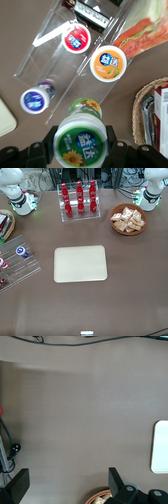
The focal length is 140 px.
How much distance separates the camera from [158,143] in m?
0.377

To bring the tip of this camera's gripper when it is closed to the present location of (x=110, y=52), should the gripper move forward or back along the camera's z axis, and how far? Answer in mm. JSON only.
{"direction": "forward", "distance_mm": 39}

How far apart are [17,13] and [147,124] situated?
20.03 inches

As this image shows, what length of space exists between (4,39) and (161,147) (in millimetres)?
570

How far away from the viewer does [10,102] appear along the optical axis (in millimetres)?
476

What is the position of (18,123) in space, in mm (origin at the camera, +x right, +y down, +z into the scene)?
(-235, 141, 494)

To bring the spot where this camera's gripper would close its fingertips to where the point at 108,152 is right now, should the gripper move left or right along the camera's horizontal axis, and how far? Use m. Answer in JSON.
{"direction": "right", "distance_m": 0.024}

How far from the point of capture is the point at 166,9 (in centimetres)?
17.5

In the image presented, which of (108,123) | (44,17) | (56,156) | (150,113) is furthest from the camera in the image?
(108,123)

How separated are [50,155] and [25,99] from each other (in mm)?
194

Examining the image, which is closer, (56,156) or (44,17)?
(56,156)

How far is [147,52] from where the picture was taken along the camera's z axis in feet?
1.341

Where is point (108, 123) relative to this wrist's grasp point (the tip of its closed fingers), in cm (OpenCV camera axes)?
(9.0, 8.5, 31.9)

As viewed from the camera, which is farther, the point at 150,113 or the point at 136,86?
the point at 136,86

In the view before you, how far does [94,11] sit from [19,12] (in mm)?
263

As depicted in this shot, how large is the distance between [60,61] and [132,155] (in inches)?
14.74

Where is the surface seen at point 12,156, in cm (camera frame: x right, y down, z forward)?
(-5.0, 5.2, 9.8)

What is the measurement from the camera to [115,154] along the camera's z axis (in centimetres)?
8.8

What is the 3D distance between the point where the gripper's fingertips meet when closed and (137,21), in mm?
162

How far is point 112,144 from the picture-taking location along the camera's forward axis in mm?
109

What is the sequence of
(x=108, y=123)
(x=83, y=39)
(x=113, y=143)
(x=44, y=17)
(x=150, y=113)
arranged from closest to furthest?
(x=113, y=143), (x=83, y=39), (x=150, y=113), (x=44, y=17), (x=108, y=123)

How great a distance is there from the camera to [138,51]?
0.230m

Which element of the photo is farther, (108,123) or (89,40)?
(108,123)

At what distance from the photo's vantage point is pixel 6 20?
16.32 inches

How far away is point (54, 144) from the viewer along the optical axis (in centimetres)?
12.6

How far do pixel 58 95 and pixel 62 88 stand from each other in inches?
1.19

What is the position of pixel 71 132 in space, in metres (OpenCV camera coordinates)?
(-0.012, 0.044, 0.124)
